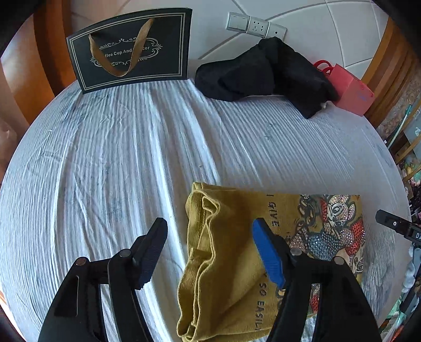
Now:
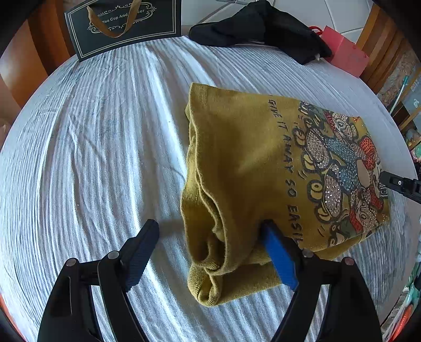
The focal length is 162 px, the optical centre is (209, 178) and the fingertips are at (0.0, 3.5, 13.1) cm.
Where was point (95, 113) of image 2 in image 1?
[100, 184]
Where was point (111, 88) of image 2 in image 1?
[114, 152]
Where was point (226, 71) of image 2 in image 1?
[229, 143]
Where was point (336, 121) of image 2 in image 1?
[333, 207]
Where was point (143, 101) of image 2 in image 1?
[146, 181]
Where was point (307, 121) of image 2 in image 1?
[299, 224]
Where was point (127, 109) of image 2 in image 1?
[131, 189]
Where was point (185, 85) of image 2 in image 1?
[187, 165]
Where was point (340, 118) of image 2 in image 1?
[338, 201]
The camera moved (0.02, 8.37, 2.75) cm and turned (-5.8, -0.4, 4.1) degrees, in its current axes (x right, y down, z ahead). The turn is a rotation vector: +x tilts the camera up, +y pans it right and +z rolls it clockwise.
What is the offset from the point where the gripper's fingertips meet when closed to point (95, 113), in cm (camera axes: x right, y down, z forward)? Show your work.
Match in image 1: (100, 184)
Lens distortion: too large to triangulate
Estimated depth: about 15.7 cm
Right of the camera: about -14.5 cm
Down from the camera: about -8.4 cm
From the fingertips = (right, down, depth) - fingertips = (-14.5, -8.4, 15.7) - (0.0, 3.5, 13.1) = (-14.5, -11.9, 2.6) cm
Would closing now pinch that exact spot? no
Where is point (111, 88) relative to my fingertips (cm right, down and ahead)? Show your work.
Match in image 1: (114, 152)
Lens distortion: too large to triangulate
Estimated depth: about 17.8 cm
Right of the camera: about -14.3 cm
Down from the camera: about -13.3 cm
From the fingertips = (right, down, depth) - fingertips = (-14.3, -13.3, 17.8) - (0.0, 3.5, 13.1) = (-14.3, -16.8, 4.7) cm
Would closing now pinch that exact spot? no
